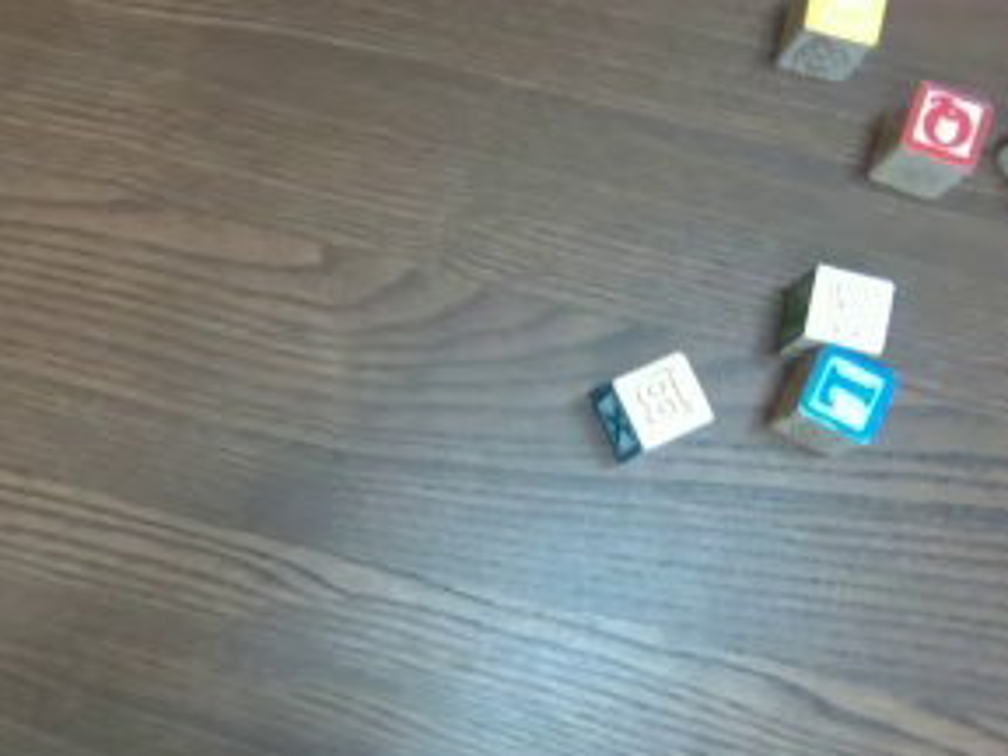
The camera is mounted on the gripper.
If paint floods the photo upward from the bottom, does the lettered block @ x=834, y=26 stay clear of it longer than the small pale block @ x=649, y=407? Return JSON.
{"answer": "yes"}
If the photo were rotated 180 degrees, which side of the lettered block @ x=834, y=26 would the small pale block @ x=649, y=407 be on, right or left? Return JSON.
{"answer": "right"}
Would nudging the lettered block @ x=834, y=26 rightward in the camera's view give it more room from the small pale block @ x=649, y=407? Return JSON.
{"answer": "yes"}
